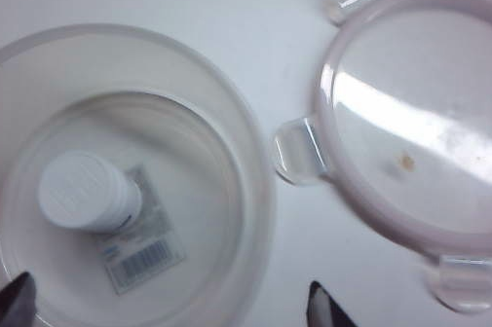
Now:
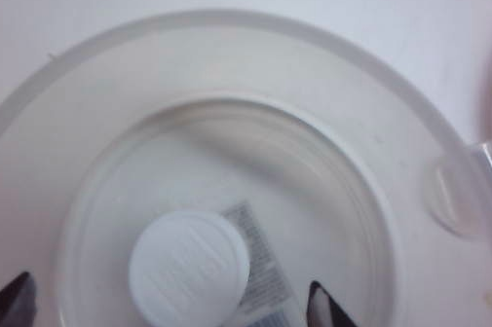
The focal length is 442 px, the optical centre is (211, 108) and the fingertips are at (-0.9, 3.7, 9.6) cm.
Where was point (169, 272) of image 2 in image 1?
[63, 189]
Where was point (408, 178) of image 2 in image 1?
[256, 144]
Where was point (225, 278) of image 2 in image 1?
[101, 193]
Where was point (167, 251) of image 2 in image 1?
[63, 175]
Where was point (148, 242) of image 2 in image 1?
[51, 170]
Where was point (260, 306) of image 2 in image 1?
[148, 237]
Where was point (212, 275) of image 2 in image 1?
[92, 190]
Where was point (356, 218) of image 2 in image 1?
[220, 174]
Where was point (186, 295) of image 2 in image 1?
[74, 202]
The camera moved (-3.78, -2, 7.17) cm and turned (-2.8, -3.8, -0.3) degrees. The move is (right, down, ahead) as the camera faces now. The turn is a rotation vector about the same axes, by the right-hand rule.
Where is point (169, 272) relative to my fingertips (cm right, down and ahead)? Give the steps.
Match in image 1: (63, 189)
Lens distortion: small
Without the rotation = (63, 189) rotated by (2.8, 3.8, 0.3) degrees = (96, 165)
Parallax in y = 165 - 272 = -107 px
Pixels from centre = 165 - 108 = 57 px
Depth = (focal length * move down - pixels from centre * move ahead) / parallax = (442 * (-2) - 57 * 7.17) / (-107) = (-884 - 408.69) / (-107) = -1292.69 / (-107) = 12.1 cm
Right of the camera = (x - centre x) * depth / focal length = (169 - 211) * 12.1 / 442 = -1.1 cm
Down from the camera = (y - centre y) * depth / focal length = (272 - 108) * 12.1 / 442 = 4.5 cm
From the fingertips = (right, down, depth) - fingertips = (-1.1, 4.5, 12.1) - (-0.9, 3.7, 9.6) = (-0.2, 0.8, 2.5) cm
Would closing now pinch that exact spot? no
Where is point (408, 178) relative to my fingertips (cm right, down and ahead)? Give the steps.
Match in image 1: (256, 144)
Lens distortion: small
Without the rotation = (256, 144) rotated by (2.8, 3.8, 0.3) degrees = (286, 123)
Parallax in x = 286 - 408 = -122 px
Pixels from centre = 286 - 211 = 75 px
Depth = (focal length * move right - pixels from centre * move ahead) / parallax = (442 * (-3.78) - 75 * 7.17) / (-122) = (-1670.76 - 537.75) / (-122) = -2208.51 / (-122) = 18.1 cm
Right of the camera = (x - centre x) * depth / focal length = (408 - 211) * 18.1 / 442 = 8.1 cm
Down from the camera = (y - centre y) * depth / focal length = (178 - 108) * 18.1 / 442 = 2.9 cm
From the fingertips = (right, down, depth) - fingertips = (8.1, 2.9, 18.1) - (-0.9, 3.7, 9.6) = (9.0, -0.8, 8.5) cm
Would closing now pinch that exact spot? no
